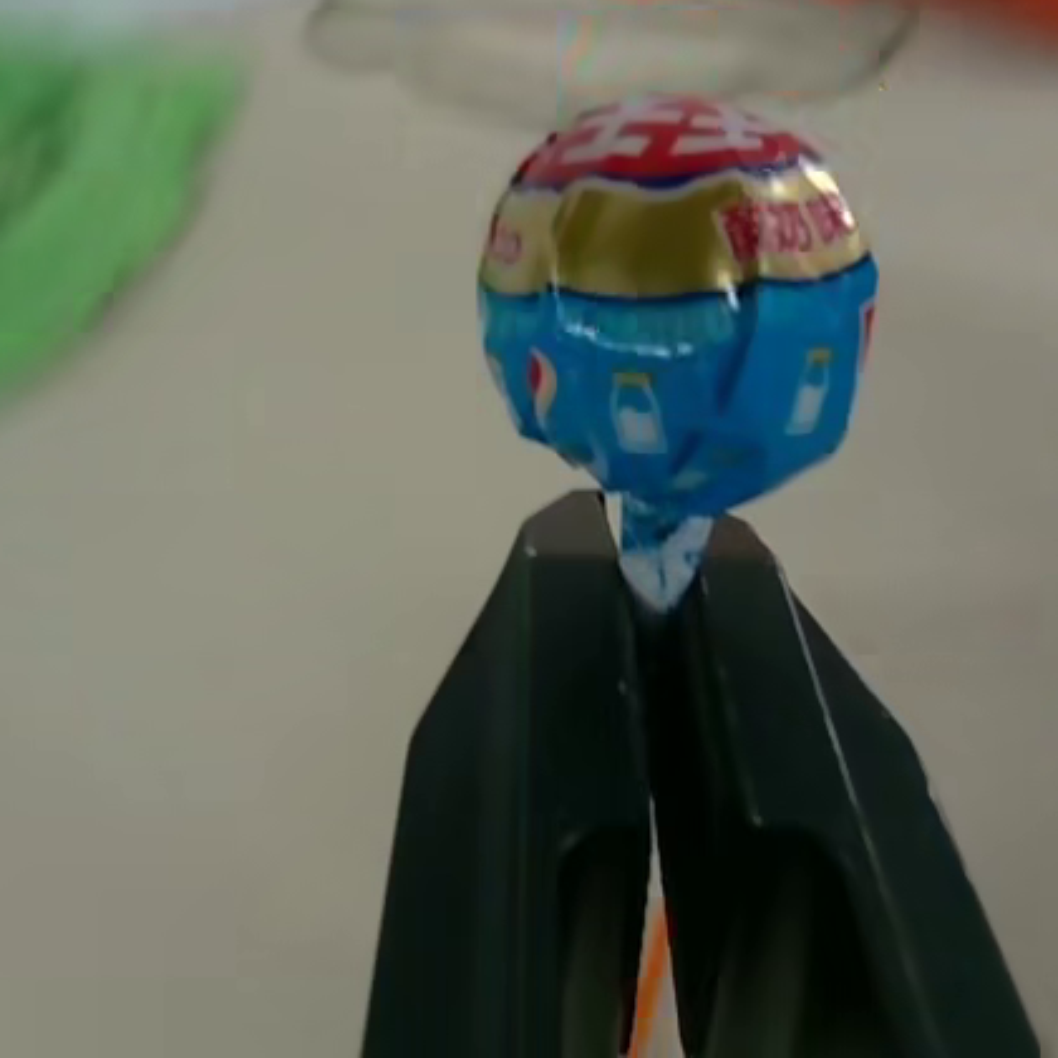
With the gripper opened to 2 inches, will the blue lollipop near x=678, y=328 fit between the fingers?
Yes
